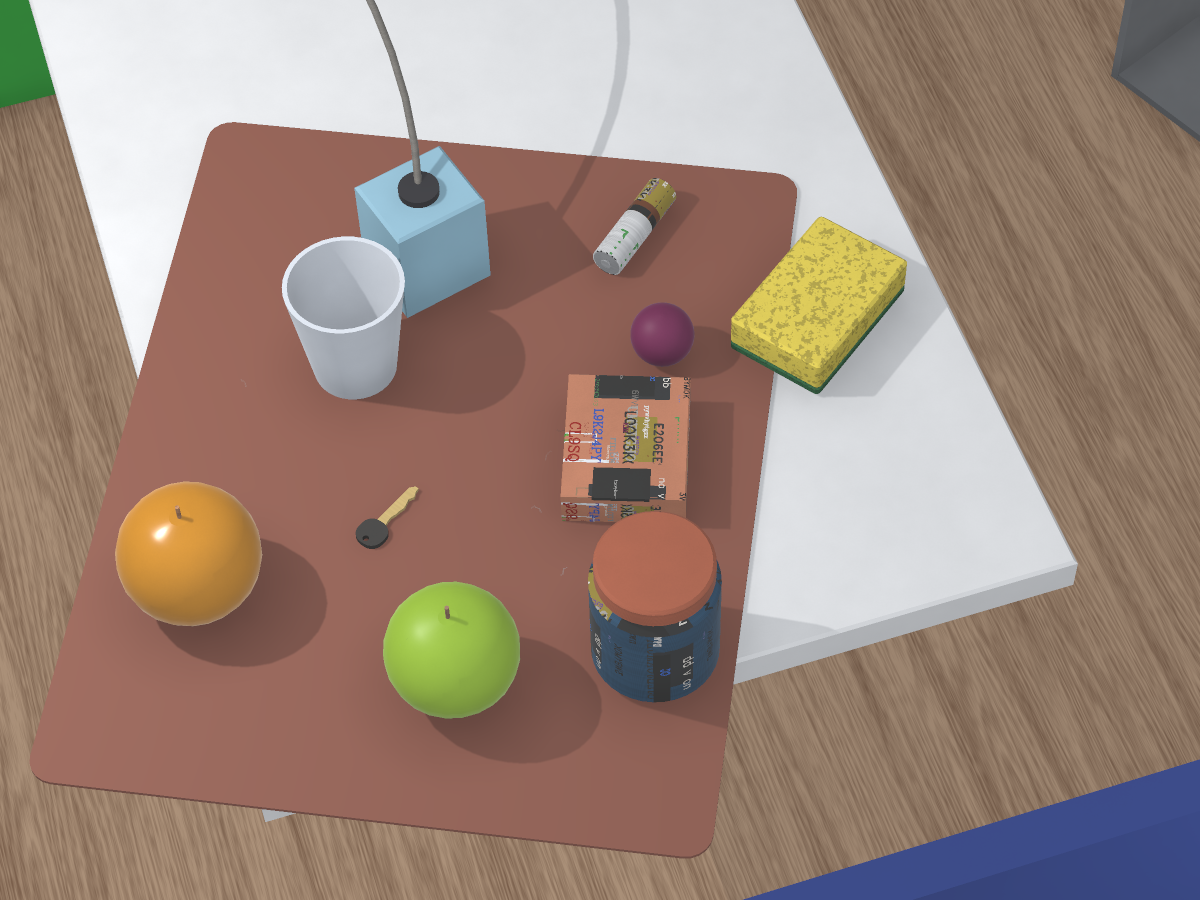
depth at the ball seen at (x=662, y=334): 6 feet
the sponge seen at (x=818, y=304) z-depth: 6 feet
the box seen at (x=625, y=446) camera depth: 6 feet
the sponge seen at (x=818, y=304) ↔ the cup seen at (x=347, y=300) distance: 1 foot
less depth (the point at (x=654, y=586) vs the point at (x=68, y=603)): The point at (x=654, y=586)
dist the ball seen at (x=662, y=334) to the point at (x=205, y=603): 1 foot
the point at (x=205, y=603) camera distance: 5 feet
